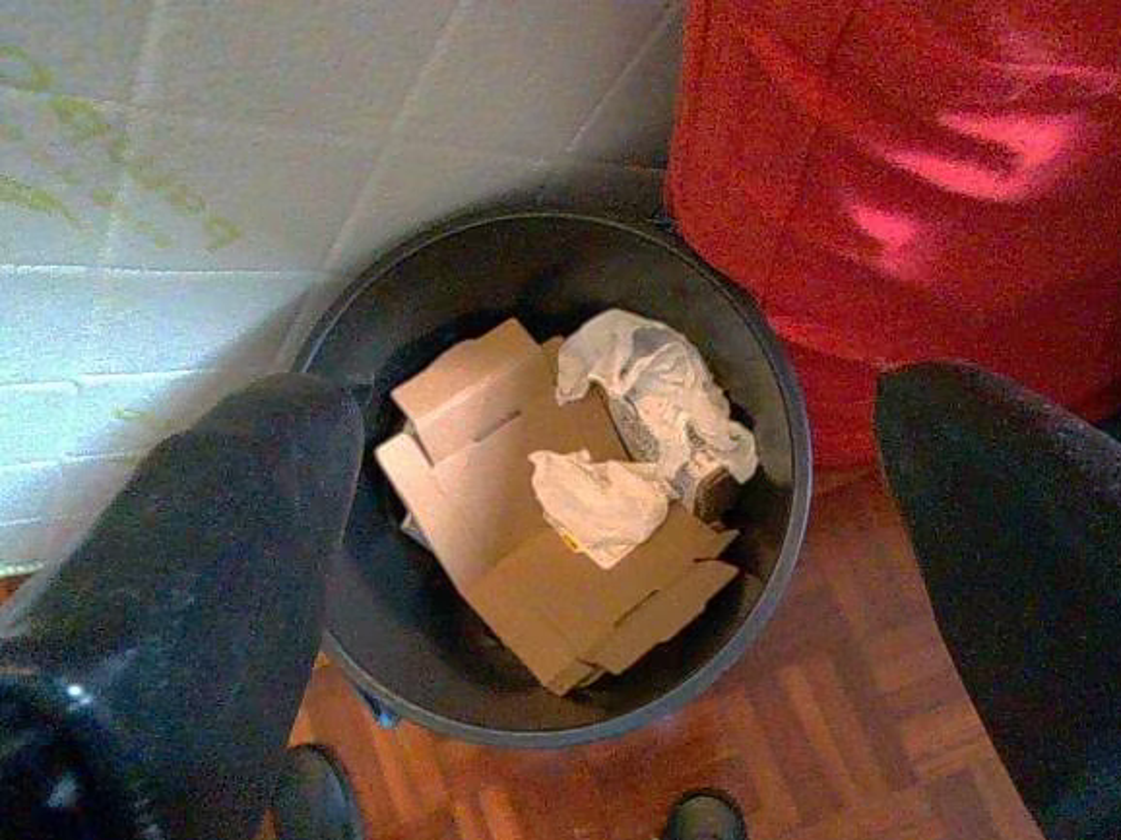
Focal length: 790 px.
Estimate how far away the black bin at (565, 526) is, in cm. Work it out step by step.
Physical span ~ 30.6 cm
Endpoints: (531, 211), (589, 740)
Span in pixels = sqrt((589 - 531)**2 + (740 - 211)**2) = 532 px
Distance = focal length * physical span / span in pixels = 790 * 30.6 / 532 = 45.4 cm
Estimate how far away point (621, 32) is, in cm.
37.6
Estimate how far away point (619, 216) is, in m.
0.467
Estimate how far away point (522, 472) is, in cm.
59.7
